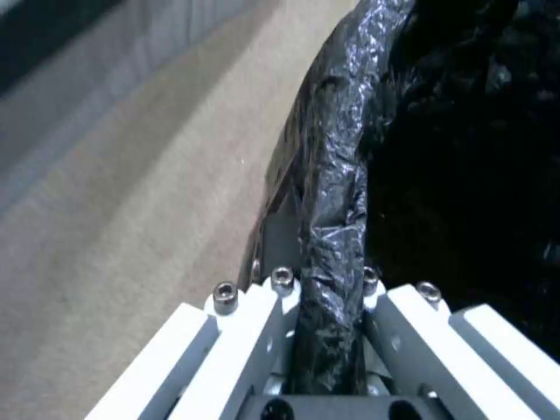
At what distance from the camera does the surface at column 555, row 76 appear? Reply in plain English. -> That's 6.2 inches.
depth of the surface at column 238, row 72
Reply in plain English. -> 24.7 inches or so.
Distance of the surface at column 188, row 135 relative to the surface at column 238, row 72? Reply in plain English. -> Roughly 6.7 inches.
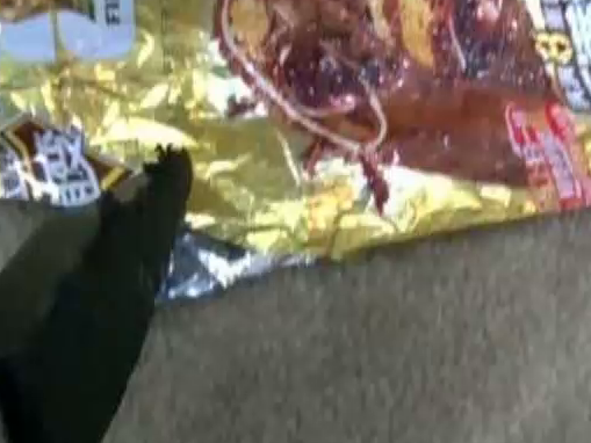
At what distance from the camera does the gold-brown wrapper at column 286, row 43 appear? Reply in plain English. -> That's 5.5 inches.
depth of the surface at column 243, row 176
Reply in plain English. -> 5.3 inches or so.
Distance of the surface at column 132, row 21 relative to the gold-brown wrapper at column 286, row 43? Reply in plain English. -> Roughly 1.4 inches.
